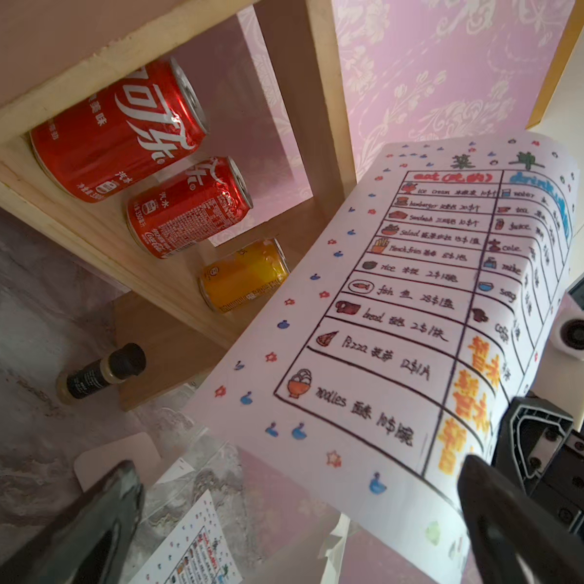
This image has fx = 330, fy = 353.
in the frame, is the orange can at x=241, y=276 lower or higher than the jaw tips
The orange can at x=241, y=276 is higher in the frame.
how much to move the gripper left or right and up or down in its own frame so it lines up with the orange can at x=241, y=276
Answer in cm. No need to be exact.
The gripper should go 8 cm left and 9 cm down.
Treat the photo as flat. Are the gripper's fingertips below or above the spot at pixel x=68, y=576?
In the photo, the gripper's fingertips are above the spot at pixel x=68, y=576.
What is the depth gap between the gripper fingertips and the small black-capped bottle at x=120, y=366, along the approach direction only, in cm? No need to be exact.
I'd say 27 cm.
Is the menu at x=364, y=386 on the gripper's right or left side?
The answer is right.
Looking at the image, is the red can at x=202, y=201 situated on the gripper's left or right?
My answer: left.
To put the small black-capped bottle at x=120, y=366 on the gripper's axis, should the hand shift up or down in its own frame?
You'd move down.
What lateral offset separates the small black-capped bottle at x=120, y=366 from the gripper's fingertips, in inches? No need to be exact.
I'd say 9 in left.
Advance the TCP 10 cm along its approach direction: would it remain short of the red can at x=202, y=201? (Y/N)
Y
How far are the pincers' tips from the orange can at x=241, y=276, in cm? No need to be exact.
It measures 34 cm.
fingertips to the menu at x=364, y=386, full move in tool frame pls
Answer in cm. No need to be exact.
Using the gripper's own axes, the move from the fingertips to the menu at x=364, y=386 is 3 cm right, 2 cm down and 6 cm forward.
